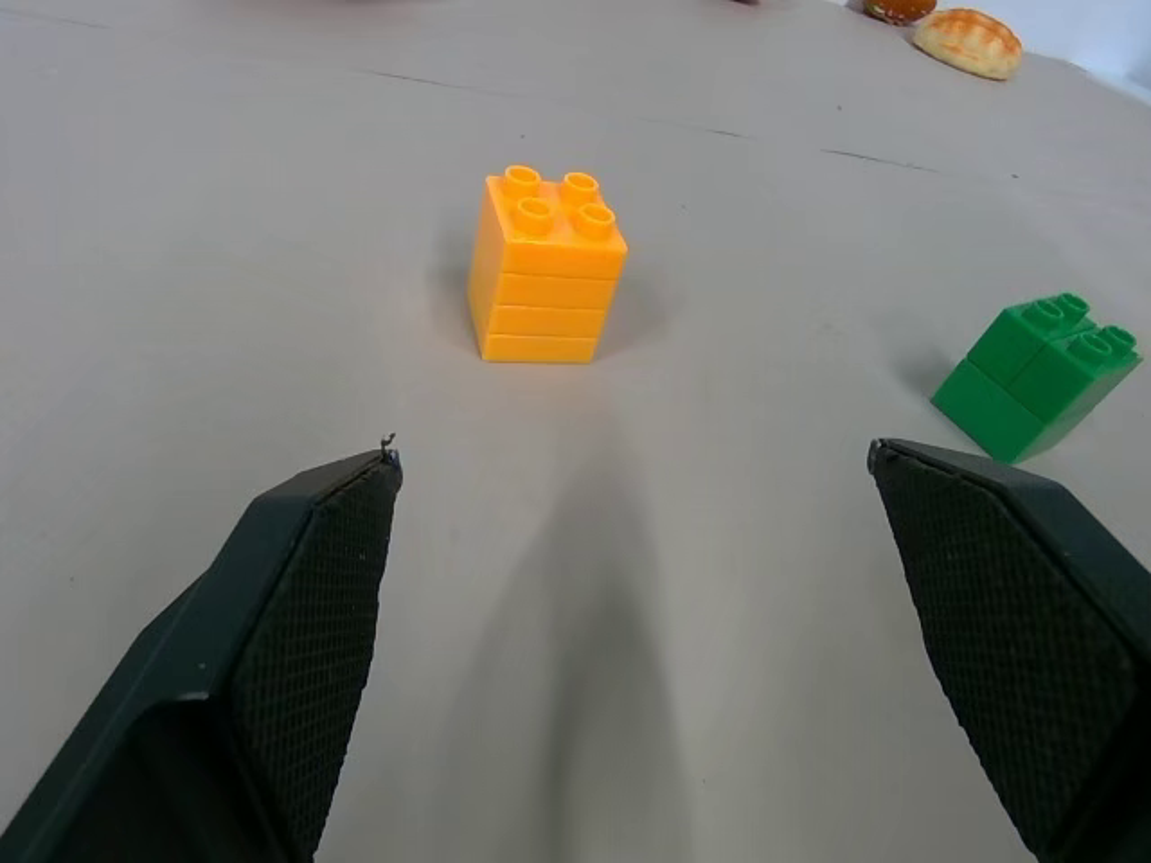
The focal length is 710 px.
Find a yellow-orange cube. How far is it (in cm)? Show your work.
Location: (544, 270)
Edge pixels: (536, 361), (558, 183)
Span in the image = √((558 − 536)² + (361 − 183)²) = 179 px
Real span ≈ 4.7 cm
Depth = focal length × real span / span in the image = 710 × 4.7 / 179 = 18.6 cm
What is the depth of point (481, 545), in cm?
15.2
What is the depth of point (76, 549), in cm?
12.9
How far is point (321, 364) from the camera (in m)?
0.180
